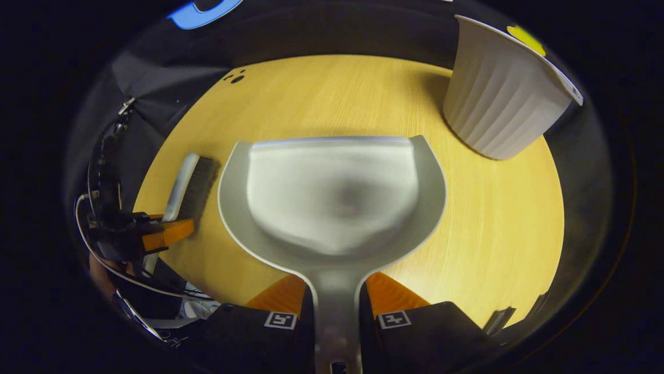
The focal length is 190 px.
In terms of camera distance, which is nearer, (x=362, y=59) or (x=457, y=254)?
(x=457, y=254)

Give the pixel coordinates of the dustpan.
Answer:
(334, 196)

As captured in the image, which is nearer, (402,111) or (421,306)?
(421,306)

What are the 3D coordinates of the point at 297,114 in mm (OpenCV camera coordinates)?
(-66, -155, 317)

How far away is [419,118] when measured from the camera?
0.272 meters

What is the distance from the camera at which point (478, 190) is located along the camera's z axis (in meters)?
0.206

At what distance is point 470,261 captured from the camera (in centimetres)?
16.9

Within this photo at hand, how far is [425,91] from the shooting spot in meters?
0.298

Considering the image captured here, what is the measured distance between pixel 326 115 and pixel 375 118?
8.7 cm

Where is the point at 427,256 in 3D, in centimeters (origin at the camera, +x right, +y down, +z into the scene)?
(11.5, 9.6, 18.5)

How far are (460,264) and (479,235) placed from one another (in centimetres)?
5.3

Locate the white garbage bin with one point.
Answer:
[501,97]

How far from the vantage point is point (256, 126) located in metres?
0.323

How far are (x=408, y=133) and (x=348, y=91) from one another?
16.1cm

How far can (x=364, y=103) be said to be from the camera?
30.1cm

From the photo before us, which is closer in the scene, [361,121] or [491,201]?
[491,201]

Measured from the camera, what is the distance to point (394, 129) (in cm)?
26.9

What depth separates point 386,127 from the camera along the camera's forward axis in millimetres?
273
